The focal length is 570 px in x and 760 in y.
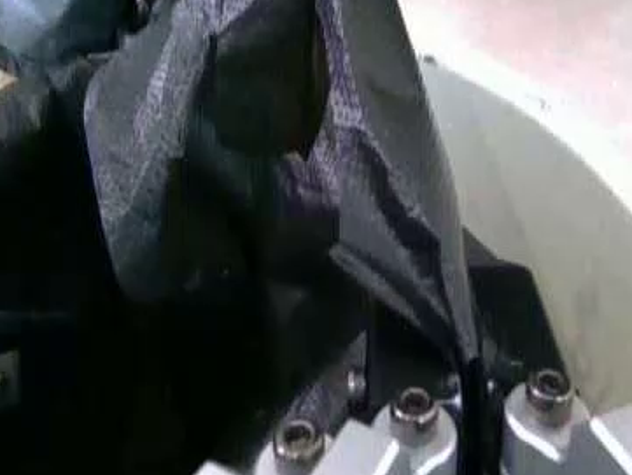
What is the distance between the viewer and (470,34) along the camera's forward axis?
18.51 inches

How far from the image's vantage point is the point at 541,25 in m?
0.442

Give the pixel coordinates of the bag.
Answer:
[230, 88]

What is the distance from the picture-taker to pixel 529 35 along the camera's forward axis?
1.477 ft

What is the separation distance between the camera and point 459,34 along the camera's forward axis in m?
0.473

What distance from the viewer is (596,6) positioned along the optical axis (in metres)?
0.417
